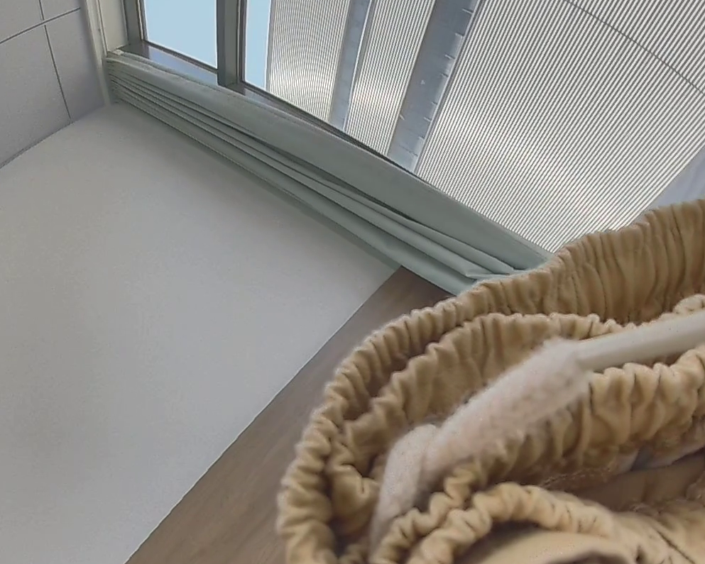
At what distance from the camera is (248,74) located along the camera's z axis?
5.052ft

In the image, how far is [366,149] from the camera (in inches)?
50.05

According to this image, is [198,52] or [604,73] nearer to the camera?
[604,73]

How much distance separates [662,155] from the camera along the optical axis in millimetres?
733

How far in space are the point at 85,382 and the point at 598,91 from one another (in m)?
1.638

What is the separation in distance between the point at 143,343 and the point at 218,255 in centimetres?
42.1

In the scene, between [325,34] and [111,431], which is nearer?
[111,431]

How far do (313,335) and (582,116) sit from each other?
1.004m

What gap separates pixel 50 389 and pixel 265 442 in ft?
2.378

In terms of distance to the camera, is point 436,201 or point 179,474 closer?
point 179,474

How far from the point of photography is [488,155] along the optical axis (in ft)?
3.459

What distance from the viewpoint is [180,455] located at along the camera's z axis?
884mm

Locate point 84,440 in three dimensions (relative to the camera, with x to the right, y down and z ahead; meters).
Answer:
(-0.782, 0.419, 0.860)

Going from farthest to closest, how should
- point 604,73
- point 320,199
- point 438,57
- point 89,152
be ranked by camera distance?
1. point 89,152
2. point 320,199
3. point 438,57
4. point 604,73

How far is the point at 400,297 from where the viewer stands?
127.4cm

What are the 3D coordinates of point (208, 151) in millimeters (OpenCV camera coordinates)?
(-701, -649, 1740)

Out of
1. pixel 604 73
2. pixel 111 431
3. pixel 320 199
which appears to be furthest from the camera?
pixel 320 199

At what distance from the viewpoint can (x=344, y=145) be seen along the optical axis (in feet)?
4.048

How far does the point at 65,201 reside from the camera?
1.450 meters

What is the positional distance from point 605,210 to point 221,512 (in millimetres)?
1304

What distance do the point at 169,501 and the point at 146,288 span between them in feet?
2.372

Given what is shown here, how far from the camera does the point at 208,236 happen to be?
4.569 feet

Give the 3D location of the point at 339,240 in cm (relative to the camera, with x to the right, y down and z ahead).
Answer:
(-5.4, -16.5, 146.3)
